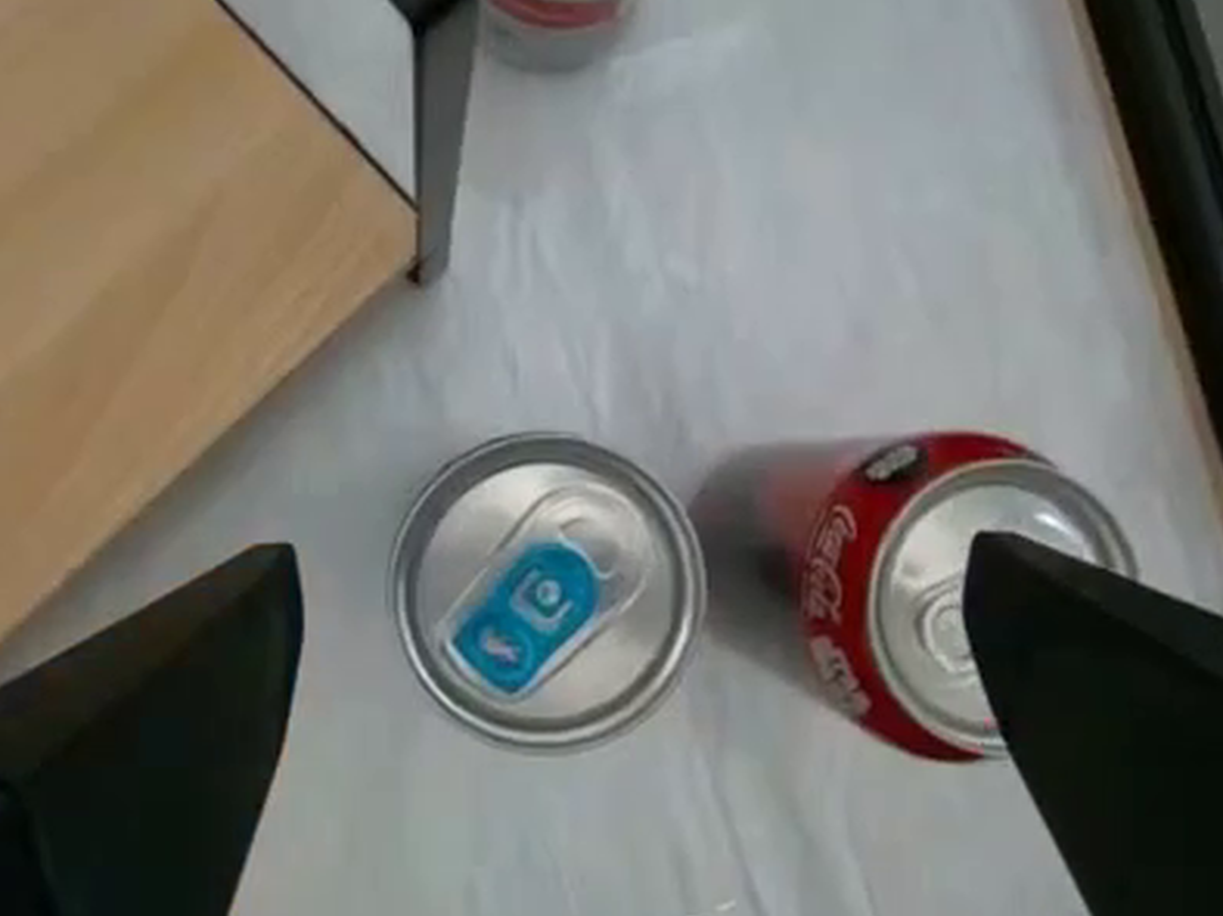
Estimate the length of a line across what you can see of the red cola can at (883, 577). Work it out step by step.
Actual span ≈ 5.5 cm
Edge pixels: (817, 670), (986, 436)
Apparent span = √((986 - 817)² + (670 - 436)²) = 289 px
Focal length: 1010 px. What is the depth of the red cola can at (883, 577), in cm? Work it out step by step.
Distance from the camera = focal length × actual span / apparent span = 1010 × 5.5 / 289 = 19.2 cm
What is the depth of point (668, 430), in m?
0.301
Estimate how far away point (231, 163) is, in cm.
24.1
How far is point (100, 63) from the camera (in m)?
0.239
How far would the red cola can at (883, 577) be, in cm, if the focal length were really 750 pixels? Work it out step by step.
Distance from the camera = focal length × actual span / apparent span = 750 × 5.5 / 289 = 14.3 cm
